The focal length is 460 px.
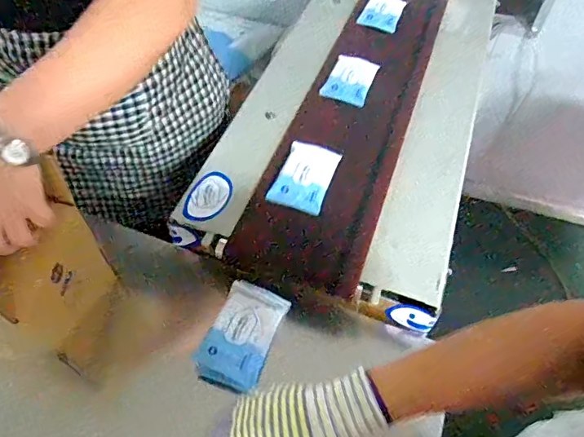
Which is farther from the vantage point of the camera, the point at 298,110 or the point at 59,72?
the point at 298,110

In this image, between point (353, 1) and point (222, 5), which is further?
point (222, 5)

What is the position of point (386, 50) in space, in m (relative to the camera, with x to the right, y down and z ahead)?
(0.225, -0.402, 1.108)

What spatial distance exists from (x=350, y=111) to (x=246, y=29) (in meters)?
0.946

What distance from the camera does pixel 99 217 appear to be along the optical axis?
2.927 ft

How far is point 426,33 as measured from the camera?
1.125 metres

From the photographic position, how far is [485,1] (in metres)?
1.389

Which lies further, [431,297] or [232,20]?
[232,20]

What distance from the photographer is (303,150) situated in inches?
32.03

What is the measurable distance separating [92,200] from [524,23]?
1.557m

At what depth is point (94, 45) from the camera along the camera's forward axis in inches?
18.49

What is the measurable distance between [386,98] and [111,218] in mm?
592

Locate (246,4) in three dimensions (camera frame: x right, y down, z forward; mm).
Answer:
(-163, -769, 1670)

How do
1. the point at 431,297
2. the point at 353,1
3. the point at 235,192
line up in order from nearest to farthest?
the point at 431,297 → the point at 235,192 → the point at 353,1

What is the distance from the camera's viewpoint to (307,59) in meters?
1.044

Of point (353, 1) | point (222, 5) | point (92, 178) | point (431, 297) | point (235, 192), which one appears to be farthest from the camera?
point (222, 5)

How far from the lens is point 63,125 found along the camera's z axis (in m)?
0.474

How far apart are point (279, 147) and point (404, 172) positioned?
226 mm

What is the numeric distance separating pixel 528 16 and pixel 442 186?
1.184 meters

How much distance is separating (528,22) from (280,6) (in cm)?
87.5

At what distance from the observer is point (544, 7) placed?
4.966 ft

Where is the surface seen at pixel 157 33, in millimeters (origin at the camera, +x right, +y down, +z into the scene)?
(-145, -199, 500)

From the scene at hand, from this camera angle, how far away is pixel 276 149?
32.77 inches
